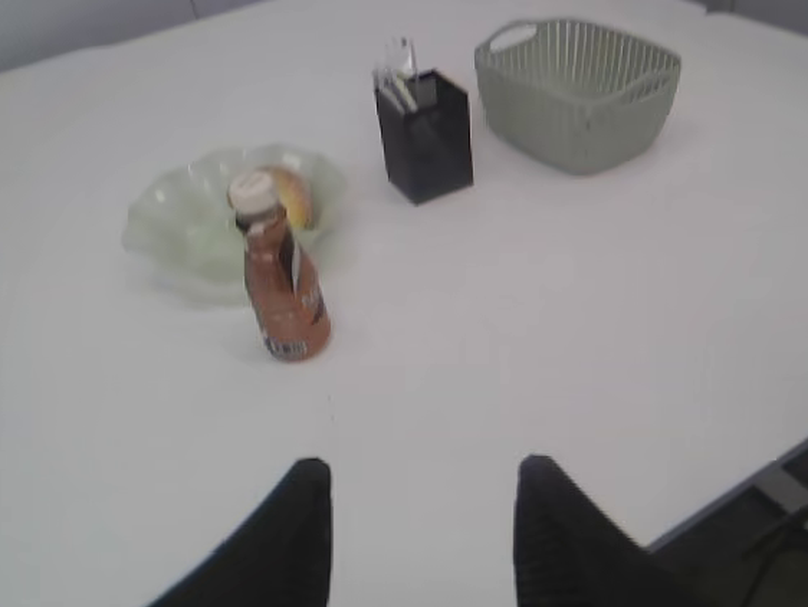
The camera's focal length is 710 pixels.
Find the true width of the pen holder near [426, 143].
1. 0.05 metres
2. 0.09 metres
2.
